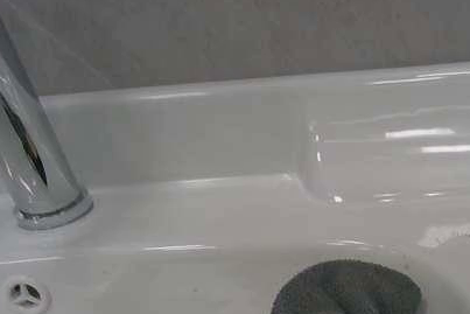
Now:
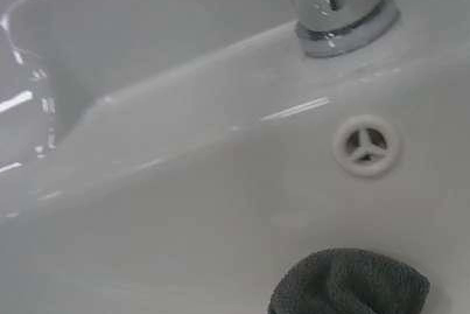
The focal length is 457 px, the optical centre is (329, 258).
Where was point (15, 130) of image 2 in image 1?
out of view
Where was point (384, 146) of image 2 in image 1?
[38, 298]
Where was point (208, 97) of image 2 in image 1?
out of view
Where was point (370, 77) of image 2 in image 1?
[37, 253]
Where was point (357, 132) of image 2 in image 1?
[19, 285]
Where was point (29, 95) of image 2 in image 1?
out of view
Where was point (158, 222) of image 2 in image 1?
out of view
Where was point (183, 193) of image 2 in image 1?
out of view
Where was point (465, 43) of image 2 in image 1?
[98, 247]
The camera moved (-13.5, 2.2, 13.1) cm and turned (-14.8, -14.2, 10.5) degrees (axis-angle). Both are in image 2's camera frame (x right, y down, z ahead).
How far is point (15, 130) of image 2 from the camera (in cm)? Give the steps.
Match in image 1: out of view, so can't triangulate
Estimated depth ≈ 28.2 cm
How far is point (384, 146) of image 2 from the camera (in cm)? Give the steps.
Match in image 1: (38, 298)
Lens distortion: small
With the camera's turn undone = (38, 298) rotated by (14.8, 14.2, -10.5) degrees = (178, 219)
Shift in x = 178 - 384 = -206 px
Pixels from centre = 178 - 329 = -151 px
Depth = (focal length · move right - pixels from centre · move ahead) / shift = (457 · (-13.5) - (-151) · 13.1) / (-206) = (-6169.5 - (-1978.1)) / (-206) = -4191.4 / (-206) = 20.3 cm
